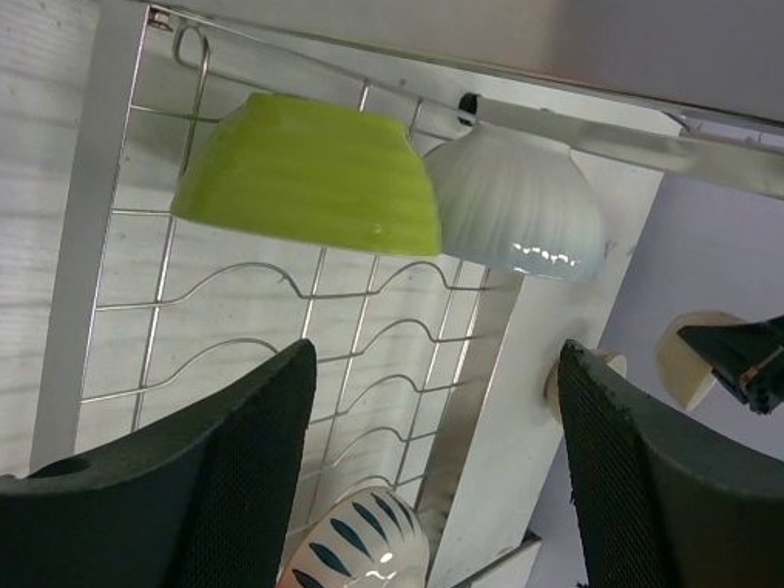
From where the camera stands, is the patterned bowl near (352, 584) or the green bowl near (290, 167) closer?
green bowl
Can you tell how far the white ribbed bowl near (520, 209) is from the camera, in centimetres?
28.4
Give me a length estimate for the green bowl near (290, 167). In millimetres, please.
83
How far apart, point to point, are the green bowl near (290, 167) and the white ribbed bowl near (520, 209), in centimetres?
12.0
